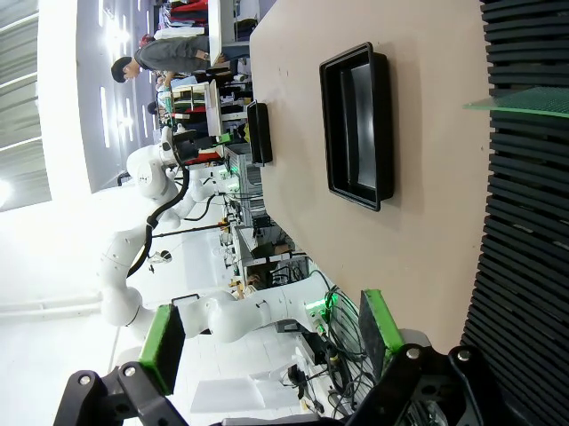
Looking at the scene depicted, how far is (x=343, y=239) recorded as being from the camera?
529mm

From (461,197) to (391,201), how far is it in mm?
118

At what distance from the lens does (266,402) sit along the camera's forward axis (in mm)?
1052

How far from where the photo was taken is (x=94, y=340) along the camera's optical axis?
11.279ft

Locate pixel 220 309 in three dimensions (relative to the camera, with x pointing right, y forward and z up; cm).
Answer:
(-20.0, 93.4, -26.8)

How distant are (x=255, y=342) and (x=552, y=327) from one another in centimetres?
361.5

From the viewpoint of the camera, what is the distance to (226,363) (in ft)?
10.361

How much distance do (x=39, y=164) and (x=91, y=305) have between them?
2.147 m

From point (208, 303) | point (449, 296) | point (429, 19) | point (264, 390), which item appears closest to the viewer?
point (429, 19)

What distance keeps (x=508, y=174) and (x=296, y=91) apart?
1.656 feet

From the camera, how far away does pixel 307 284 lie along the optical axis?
3.376ft

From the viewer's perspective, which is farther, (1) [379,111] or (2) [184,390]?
(2) [184,390]

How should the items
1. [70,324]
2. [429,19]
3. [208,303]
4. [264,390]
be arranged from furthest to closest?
[70,324]
[264,390]
[208,303]
[429,19]

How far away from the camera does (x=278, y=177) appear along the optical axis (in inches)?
33.63

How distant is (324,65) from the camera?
413 mm

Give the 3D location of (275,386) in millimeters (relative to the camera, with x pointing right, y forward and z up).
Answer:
(-43, 1152, -654)

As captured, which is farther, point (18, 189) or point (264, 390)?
point (18, 189)

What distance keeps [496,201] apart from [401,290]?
0.684 feet

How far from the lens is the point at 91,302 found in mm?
4041

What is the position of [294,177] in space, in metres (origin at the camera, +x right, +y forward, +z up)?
(0.020, 0.724, 0.098)

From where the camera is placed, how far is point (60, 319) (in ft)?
12.465

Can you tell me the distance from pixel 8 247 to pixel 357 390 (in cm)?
503.2

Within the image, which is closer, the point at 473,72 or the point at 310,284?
the point at 473,72
